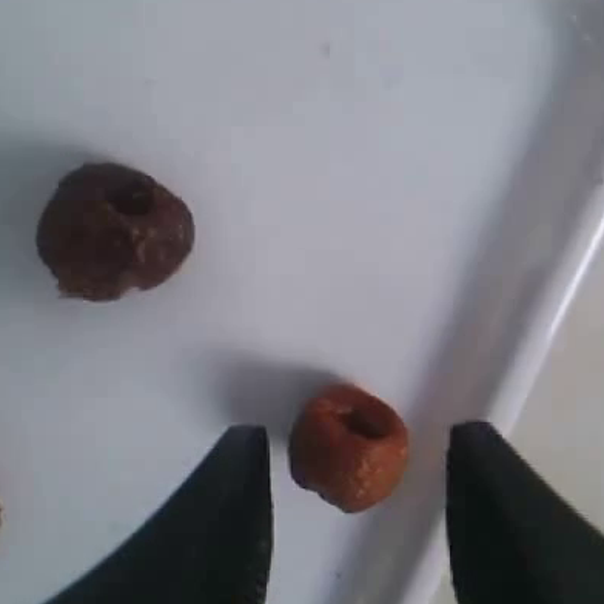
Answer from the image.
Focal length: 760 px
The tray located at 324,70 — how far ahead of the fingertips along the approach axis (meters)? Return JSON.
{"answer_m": 0.056}
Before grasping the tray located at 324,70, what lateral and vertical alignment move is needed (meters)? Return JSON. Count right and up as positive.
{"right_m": -0.007, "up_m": 0.058}
